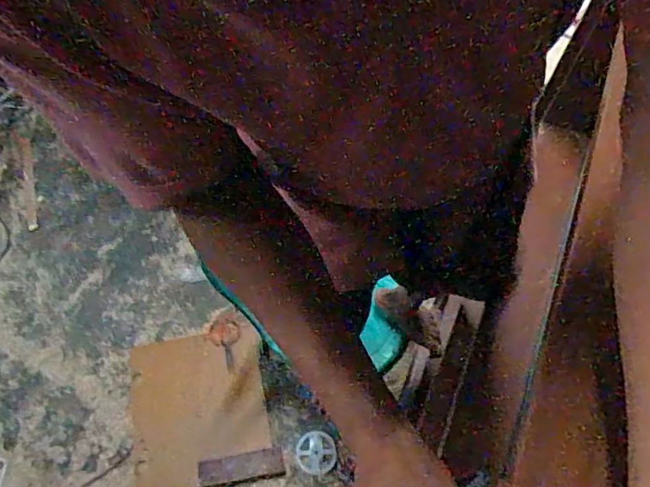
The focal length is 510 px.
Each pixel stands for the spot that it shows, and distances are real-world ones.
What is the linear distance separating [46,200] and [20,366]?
2.028ft

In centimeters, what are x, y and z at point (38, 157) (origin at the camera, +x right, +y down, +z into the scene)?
(-108.0, -32.4, 191.3)

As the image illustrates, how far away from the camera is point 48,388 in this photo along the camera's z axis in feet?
5.03

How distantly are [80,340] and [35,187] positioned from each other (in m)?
0.65

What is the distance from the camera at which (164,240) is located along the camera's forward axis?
180.9 cm

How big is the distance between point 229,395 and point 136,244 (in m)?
0.63

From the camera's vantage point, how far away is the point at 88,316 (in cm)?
166.9

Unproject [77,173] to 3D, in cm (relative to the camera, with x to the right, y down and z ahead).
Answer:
(-91.9, -25.9, 188.3)

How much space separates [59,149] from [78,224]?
0.34m

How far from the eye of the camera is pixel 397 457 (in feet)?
1.09

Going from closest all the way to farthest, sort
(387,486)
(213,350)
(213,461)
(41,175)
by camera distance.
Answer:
(387,486) < (213,461) < (213,350) < (41,175)

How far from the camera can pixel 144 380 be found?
1.60 m

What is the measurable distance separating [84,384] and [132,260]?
433 millimetres

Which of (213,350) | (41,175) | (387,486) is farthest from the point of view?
(41,175)

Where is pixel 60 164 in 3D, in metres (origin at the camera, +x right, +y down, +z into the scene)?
(-0.977, -0.291, 1.879)

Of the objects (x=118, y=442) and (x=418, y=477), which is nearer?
(x=418, y=477)

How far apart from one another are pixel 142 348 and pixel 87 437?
0.984 ft

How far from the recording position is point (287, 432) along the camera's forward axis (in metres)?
1.54

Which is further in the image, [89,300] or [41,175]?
[41,175]

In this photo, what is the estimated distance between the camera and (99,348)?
5.242 ft

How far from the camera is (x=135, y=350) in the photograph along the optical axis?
5.389 feet

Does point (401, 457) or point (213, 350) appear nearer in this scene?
point (401, 457)

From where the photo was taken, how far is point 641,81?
11.82 inches
